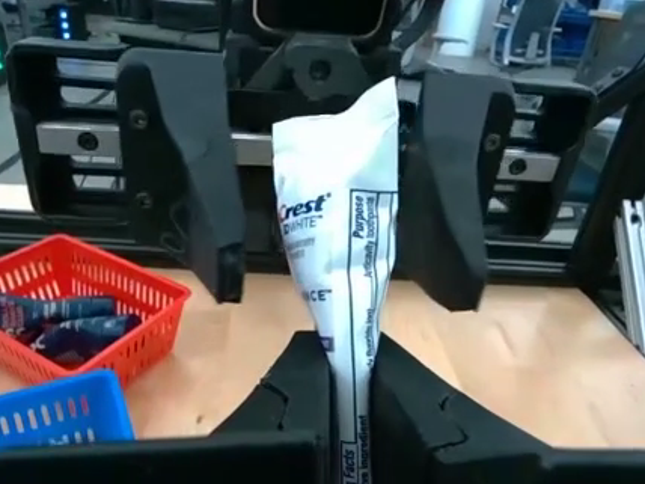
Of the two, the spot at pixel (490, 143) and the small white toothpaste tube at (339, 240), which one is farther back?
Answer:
spot at pixel (490, 143)
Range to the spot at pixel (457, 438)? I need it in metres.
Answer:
0.061
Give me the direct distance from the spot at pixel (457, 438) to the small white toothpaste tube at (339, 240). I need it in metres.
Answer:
0.040
